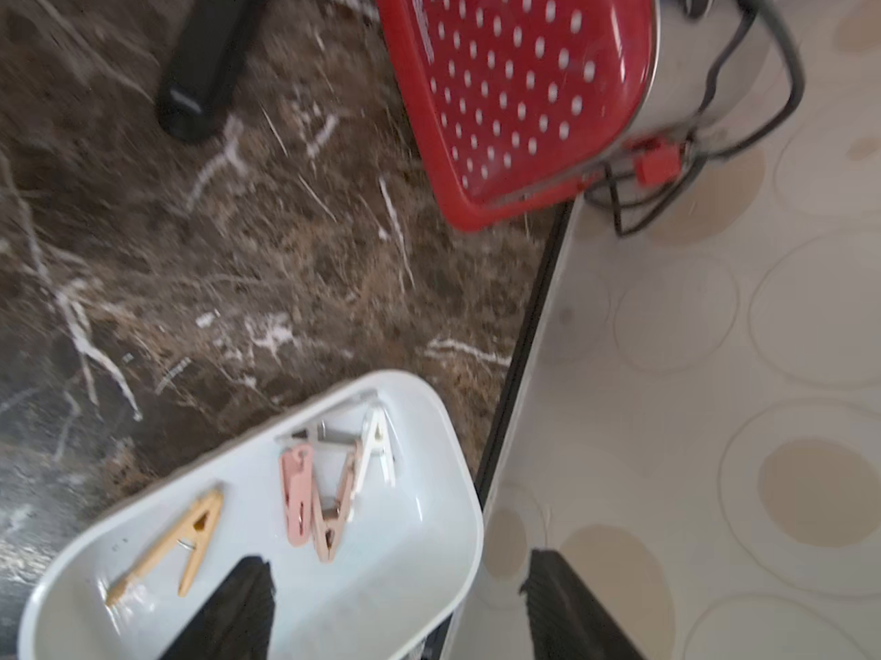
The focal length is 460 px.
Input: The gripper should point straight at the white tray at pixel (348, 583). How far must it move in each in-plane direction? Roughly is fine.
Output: left by 4cm, down by 23cm
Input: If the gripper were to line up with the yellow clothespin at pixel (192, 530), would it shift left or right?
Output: left
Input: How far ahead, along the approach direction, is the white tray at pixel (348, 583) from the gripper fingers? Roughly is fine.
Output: 16cm
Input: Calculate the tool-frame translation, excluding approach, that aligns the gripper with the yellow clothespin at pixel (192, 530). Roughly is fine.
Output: left by 13cm, down by 15cm
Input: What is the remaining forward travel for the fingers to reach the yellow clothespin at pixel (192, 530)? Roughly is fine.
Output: 13cm
